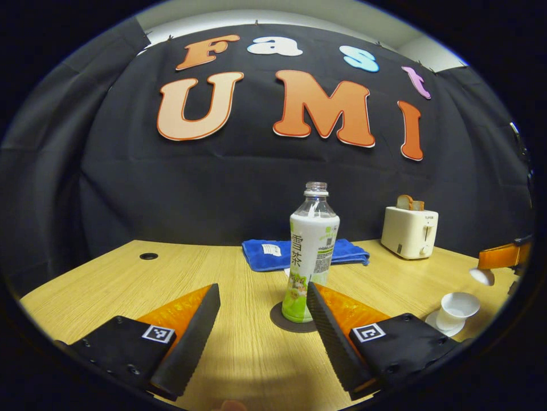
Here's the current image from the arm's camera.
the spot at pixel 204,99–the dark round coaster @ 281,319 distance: 64 centimetres
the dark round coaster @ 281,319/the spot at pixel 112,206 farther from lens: the spot at pixel 112,206
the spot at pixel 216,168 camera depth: 47 centimetres
